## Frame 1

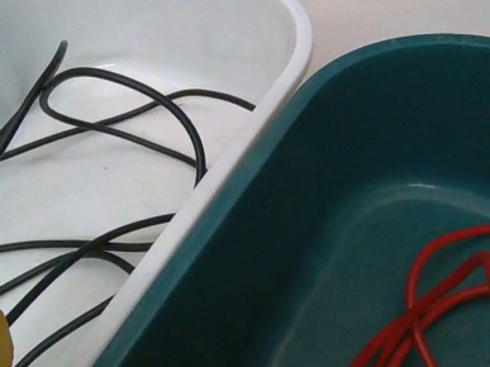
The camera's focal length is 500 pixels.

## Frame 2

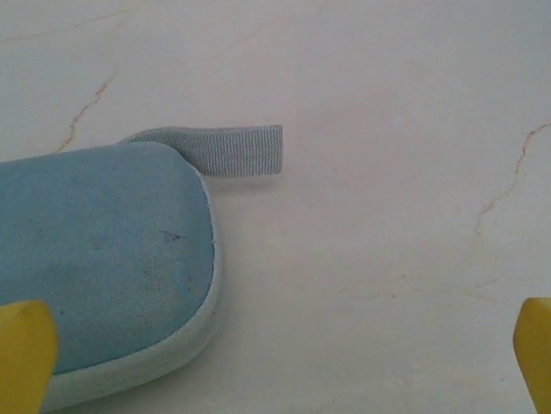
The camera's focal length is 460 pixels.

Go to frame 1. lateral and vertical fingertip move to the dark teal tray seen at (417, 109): Right by 5.6 cm, up by 1.0 cm
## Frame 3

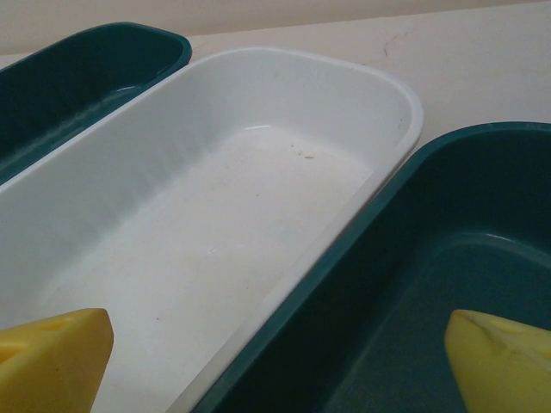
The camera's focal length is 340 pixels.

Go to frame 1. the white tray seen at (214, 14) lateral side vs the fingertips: Left
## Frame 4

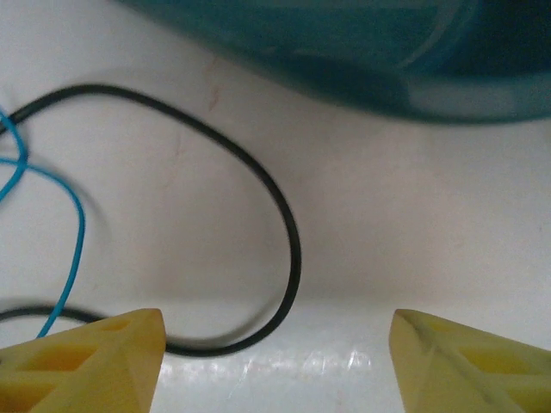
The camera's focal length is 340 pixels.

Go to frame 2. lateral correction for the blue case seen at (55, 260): Left
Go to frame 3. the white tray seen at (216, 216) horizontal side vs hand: Left
